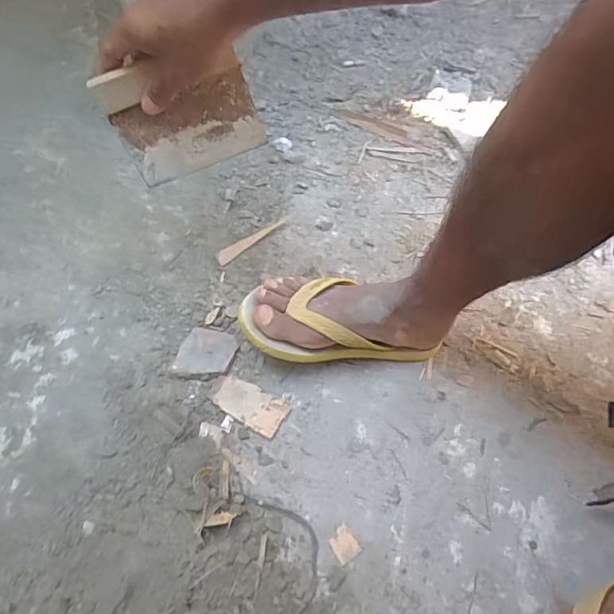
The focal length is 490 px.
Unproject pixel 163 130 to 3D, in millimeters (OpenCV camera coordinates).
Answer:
(-134, -165, 459)

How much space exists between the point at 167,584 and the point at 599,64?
1.408ft

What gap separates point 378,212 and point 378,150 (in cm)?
12.3

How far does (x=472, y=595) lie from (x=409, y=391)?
0.193 meters

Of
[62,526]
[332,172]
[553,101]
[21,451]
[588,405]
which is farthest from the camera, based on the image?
[332,172]

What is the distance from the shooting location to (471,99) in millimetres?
821

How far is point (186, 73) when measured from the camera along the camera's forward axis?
1.287 ft

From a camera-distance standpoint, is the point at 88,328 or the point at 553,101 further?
the point at 88,328

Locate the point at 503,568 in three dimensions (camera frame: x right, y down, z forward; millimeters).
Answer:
(176, 235, 442)

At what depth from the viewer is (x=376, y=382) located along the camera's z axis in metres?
0.535

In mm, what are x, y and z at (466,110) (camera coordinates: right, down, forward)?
(259, -318, 798)

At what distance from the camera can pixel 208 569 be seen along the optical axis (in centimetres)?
40.4

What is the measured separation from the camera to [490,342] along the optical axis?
0.568 m

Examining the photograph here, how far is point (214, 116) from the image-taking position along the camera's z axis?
0.463 m

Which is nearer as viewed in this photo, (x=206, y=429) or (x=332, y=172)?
(x=206, y=429)

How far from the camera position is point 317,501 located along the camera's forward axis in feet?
1.526

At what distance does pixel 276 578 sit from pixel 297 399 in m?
0.167

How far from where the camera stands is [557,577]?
43.7cm

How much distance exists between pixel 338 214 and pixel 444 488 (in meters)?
0.368

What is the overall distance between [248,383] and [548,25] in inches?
36.15

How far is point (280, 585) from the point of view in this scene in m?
0.421

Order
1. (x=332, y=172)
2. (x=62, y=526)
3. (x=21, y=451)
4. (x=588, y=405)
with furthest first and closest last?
(x=332, y=172), (x=588, y=405), (x=21, y=451), (x=62, y=526)

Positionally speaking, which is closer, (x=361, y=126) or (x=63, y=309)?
(x=63, y=309)
